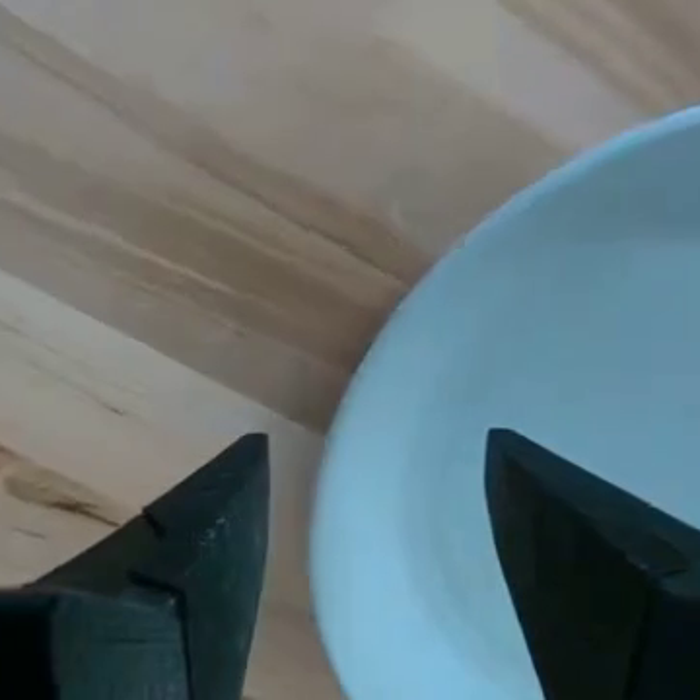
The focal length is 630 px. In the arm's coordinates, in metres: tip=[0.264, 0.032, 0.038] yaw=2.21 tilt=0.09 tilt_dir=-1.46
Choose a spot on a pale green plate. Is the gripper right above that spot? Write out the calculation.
Pale green plate: pixel (660, 389)
Spot straight below the gripper: (380, 400)
Error right in the image: about 0.069 m
Error up in the image: about -0.006 m
Image right, in the arm's axes = (cos(yaw), sin(yaw)) = (cos(2.21), sin(2.21)) = (-0.597, 0.803)
Image up, in the arm's axes = (-sin(yaw), cos(yaw)) = (-0.803, -0.597)
Move = error right * image right + error up * image up = 0.069 * (-0.597, 0.803) + (-0.006) * (-0.803, -0.597) = (-0.036, 0.059) m
New position = tip + move = (0.264, 0.032) + (-0.036, 0.059) = (0.228, 0.091) m
Distance to move = sqrt((-0.036)^2 + 0.059^2) = 0.069 m
Lined up (within 0.02 m)? 0.069 >= 0.02, so no
